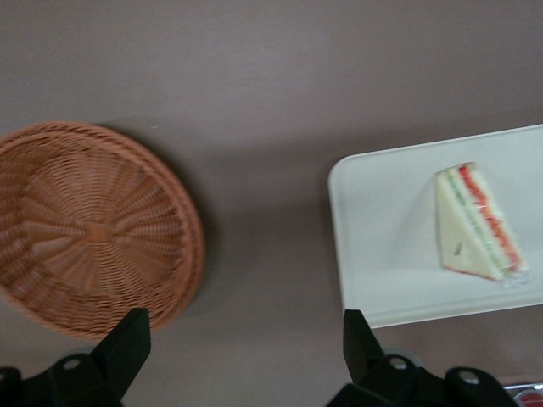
Question: What is the depth value of the basket at pixel column 89, row 230 (inches)? If it isn't there, say not visible.
Answer: 17.5 in

